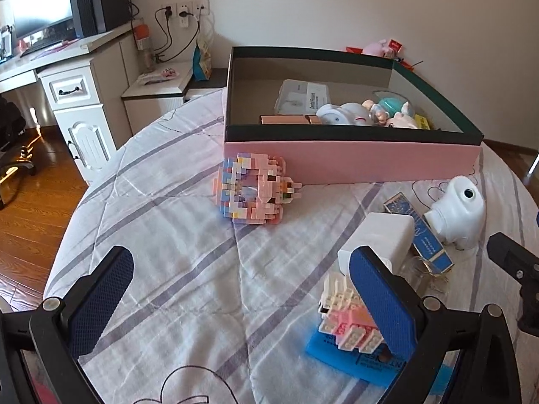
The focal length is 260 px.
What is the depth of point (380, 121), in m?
0.227
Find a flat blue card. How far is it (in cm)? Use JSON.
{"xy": [334, 354], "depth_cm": 10.7}
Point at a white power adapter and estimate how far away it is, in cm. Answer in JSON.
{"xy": [385, 233], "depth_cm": 15.0}
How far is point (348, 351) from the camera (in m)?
0.106
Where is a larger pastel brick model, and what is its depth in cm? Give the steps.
Position in the image: (254, 191)
Opposite edges: (253, 224), (261, 154)
Span in the image = sqrt((261 - 253)^2 + (224 - 154)^2) = 70 px
Actual span: about 5.0 cm
Distance from the camera = focal length * actual span / span in the image = 260 * 5.0 / 70 = 18.6 cm
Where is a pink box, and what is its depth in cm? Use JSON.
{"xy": [351, 161], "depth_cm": 20.6}
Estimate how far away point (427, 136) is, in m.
0.189
